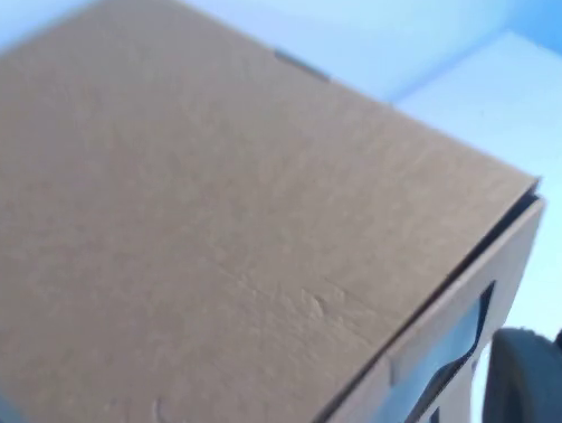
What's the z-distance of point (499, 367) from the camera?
10.9 centimeters

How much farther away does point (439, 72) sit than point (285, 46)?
19.4 centimeters

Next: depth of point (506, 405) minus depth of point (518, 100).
-76.3 centimeters

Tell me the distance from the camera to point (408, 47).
84.4 centimeters

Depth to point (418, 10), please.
81.6 centimeters

